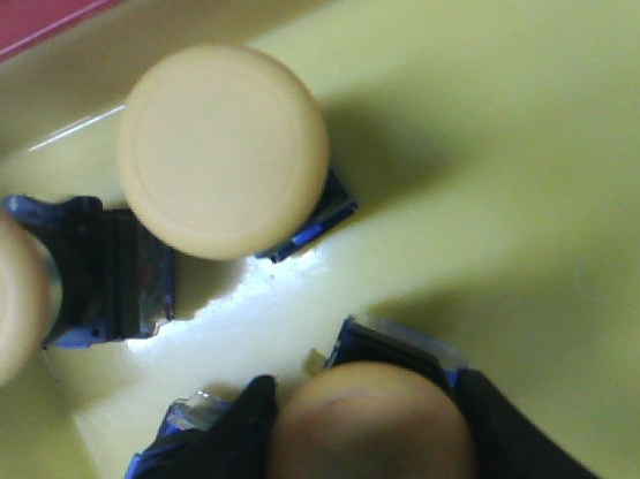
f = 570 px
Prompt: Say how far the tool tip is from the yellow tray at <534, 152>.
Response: Roughly 10 centimetres

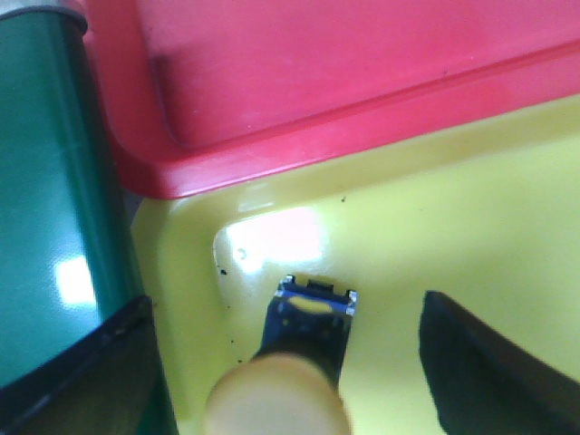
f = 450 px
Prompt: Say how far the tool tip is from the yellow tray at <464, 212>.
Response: Roughly 10 centimetres

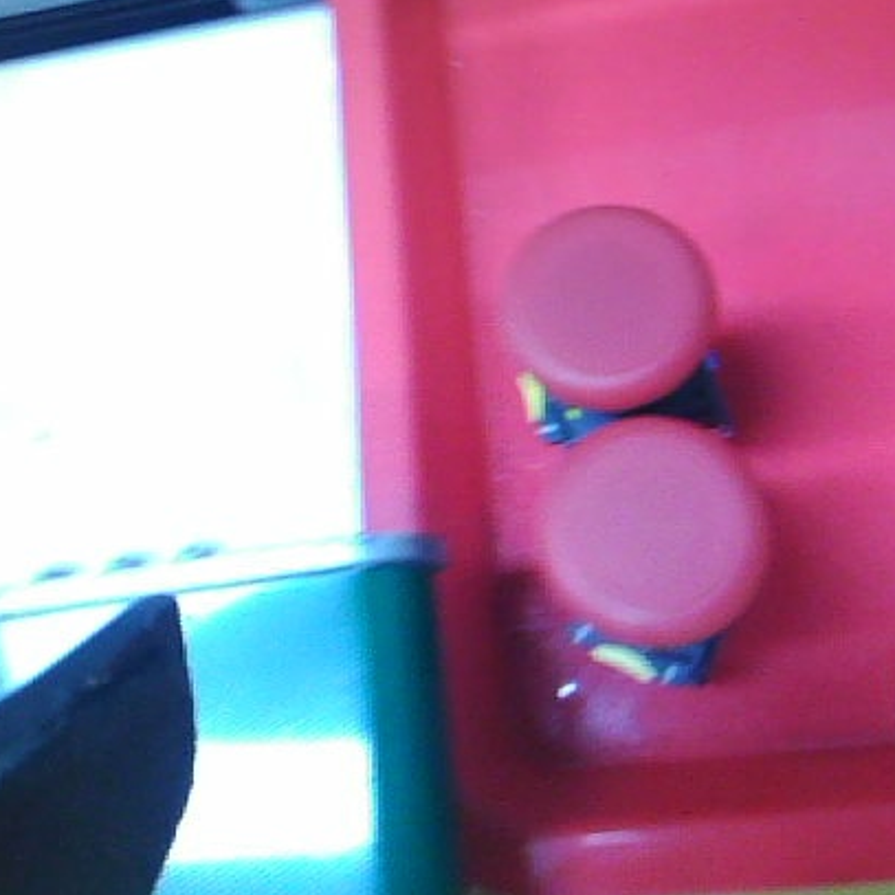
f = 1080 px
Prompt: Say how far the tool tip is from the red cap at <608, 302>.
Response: Roughly 8 centimetres

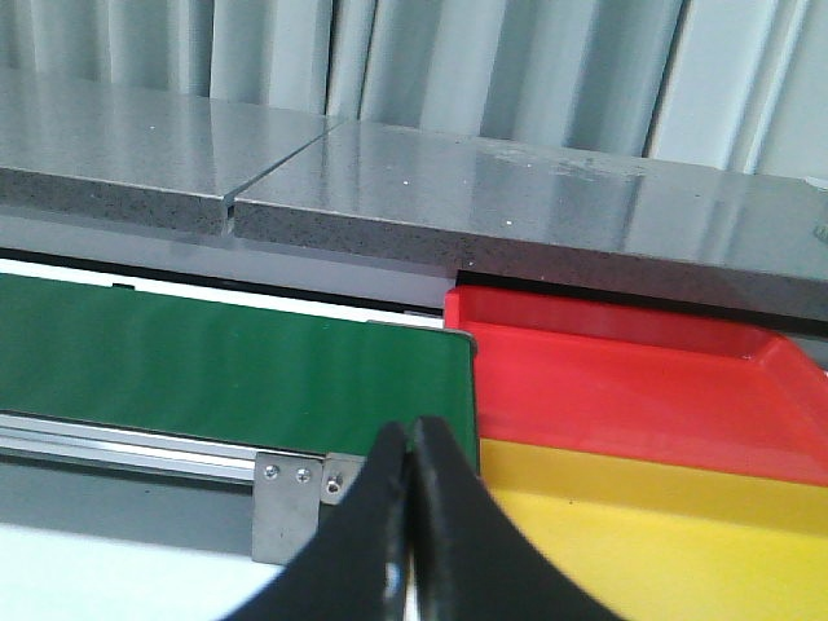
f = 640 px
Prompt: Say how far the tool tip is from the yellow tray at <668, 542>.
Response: Roughly 32 centimetres

